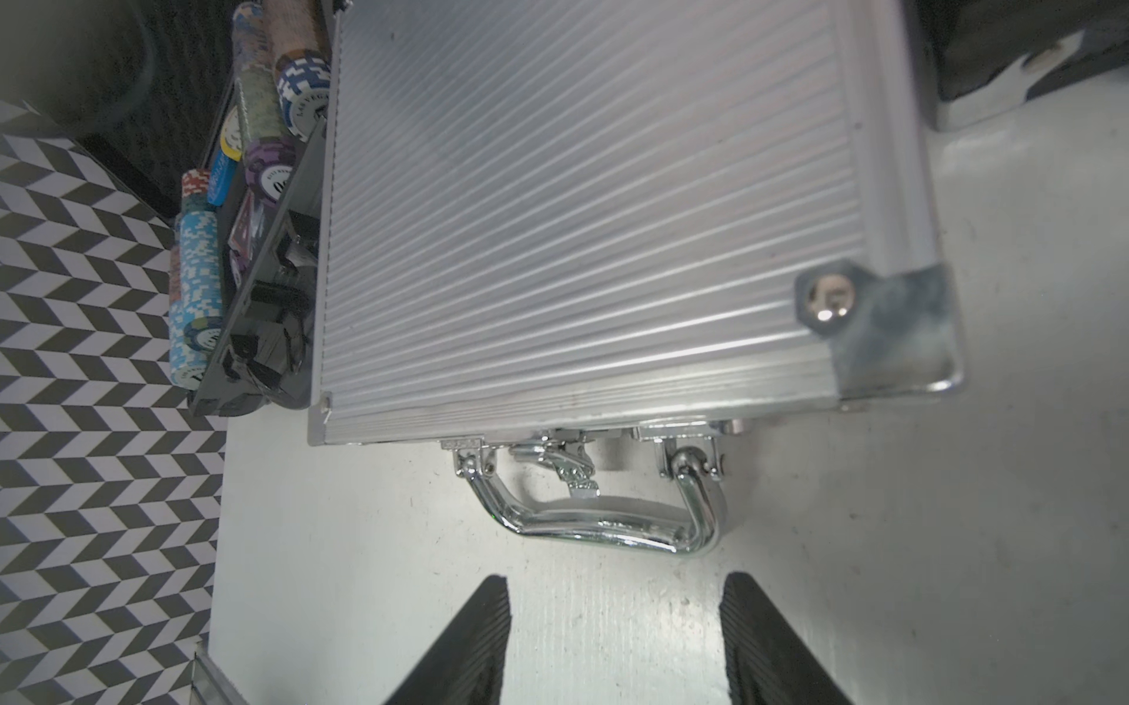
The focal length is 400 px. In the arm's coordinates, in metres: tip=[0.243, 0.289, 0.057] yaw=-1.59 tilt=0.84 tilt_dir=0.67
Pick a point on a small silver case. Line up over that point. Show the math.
Small silver case: pixel (580, 214)
Going straight down, the gripper lands at: (651, 548)
Gap right in the image ≈ 0.006 m (measured parallel to the ground, though from here the point appears left of the landing spot)
Gap up in the image ≈ 0.084 m
Image right, in the arm's axes = (cos(yaw), sin(yaw)) = (cos(-1.59), sin(-1.59)) = (-0.019, -1.000)
Image up, in the arm's axes = (-sin(yaw), cos(yaw)) = (1.000, -0.019)
Move = gap right · image right + gap up · image up = 0.006 · (-0.019, -1.000) + 0.084 · (1.000, -0.019) = (0.084, -0.008) m
Target = tip + move = (0.243, 0.289) + (0.084, -0.008) = (0.327, 0.281) m
Length of the move = √(0.084² + (-0.008)²) = 0.084 m
Lined up to begin with (within 0.02 m)? 0.084 ≥ 0.02, so no
